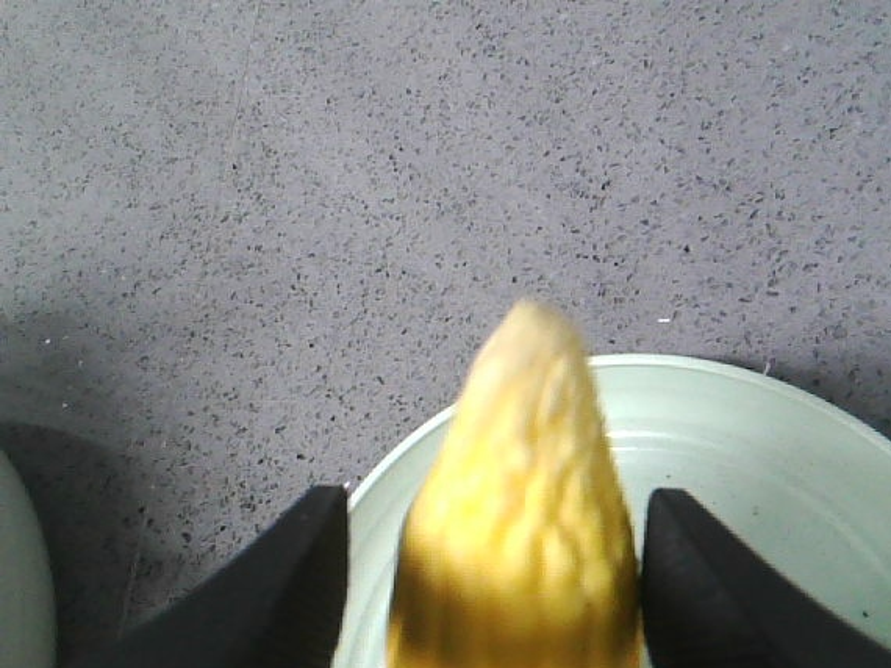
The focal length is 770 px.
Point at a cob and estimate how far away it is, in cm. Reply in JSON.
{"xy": [511, 645], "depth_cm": 10.2}
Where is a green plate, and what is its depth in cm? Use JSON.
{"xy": [841, 512], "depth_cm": 20.5}
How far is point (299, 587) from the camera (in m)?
0.090
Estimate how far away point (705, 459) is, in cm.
22.0
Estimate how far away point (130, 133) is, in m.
0.376
